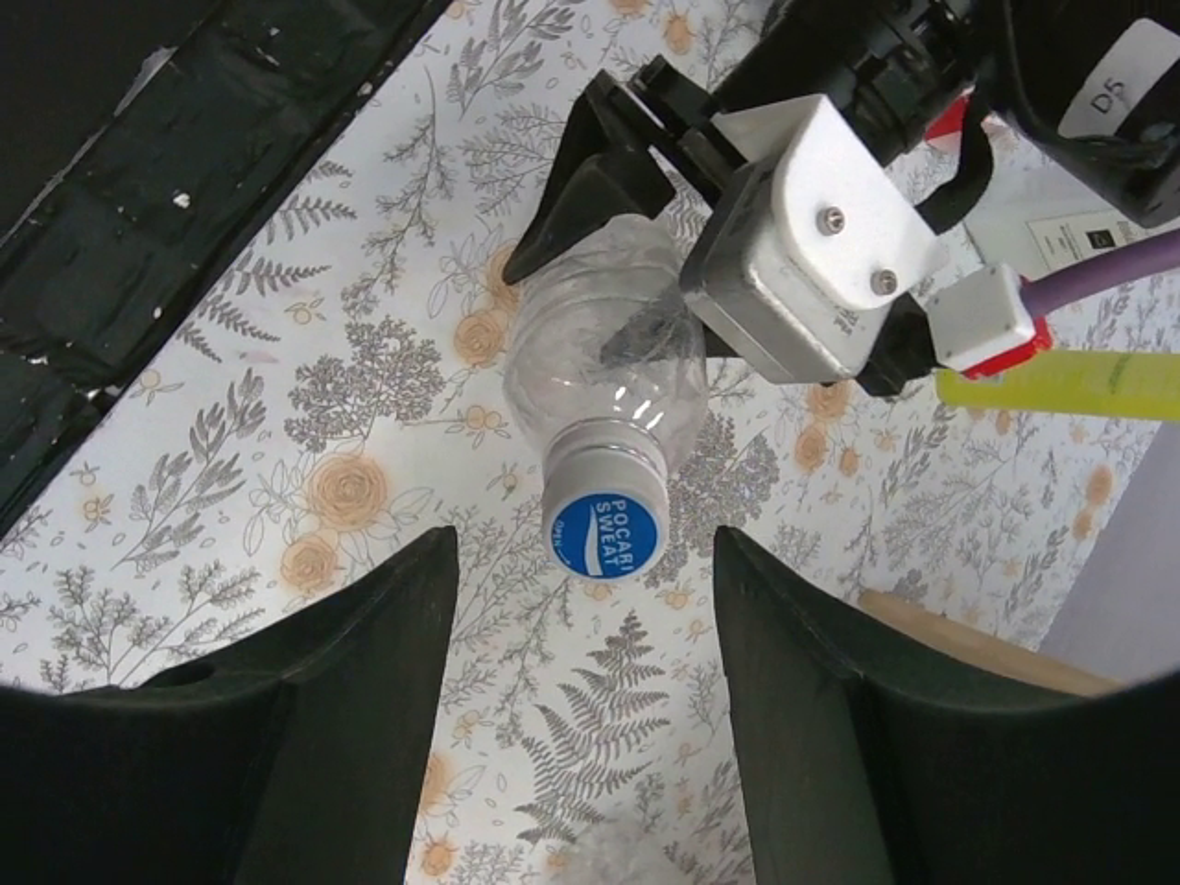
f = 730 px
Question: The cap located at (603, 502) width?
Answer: About 0.029 m.

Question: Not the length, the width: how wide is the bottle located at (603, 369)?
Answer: Roughly 0.055 m.

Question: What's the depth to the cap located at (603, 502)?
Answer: Close to 0.161 m.

